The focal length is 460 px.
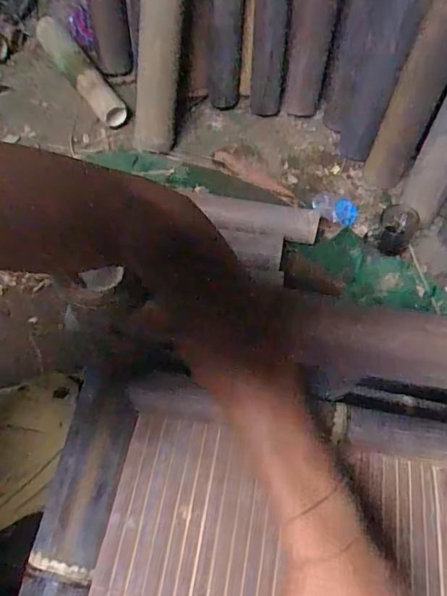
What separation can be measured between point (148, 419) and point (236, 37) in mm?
773

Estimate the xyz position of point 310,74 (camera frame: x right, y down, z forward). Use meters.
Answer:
(0.189, -0.484, 1.005)

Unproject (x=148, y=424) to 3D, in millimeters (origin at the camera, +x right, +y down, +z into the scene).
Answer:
(-74, 125, 461)

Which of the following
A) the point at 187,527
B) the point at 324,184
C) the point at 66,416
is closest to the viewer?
the point at 187,527

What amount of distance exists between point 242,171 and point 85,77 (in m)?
0.401

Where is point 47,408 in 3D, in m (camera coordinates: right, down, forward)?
(-0.190, 0.119, 0.502)

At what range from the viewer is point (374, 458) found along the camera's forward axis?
0.462m

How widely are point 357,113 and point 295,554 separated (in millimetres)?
944

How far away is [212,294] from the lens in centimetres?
44.7

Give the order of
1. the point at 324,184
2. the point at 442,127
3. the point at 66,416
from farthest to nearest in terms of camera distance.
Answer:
the point at 324,184 > the point at 442,127 > the point at 66,416

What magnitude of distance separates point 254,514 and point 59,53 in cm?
104.8

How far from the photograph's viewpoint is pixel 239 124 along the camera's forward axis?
108.4cm

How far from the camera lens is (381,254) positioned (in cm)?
92.3

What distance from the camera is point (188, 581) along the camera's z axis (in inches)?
16.02

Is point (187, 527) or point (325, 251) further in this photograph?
point (325, 251)

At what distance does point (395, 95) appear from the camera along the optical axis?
0.903 metres

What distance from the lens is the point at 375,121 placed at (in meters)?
0.987

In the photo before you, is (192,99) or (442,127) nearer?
(442,127)

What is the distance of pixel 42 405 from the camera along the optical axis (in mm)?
503

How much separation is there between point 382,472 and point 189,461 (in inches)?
7.49

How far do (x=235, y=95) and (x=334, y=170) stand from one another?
0.285 meters

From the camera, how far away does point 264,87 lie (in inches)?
40.54

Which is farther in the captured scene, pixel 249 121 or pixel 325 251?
pixel 249 121
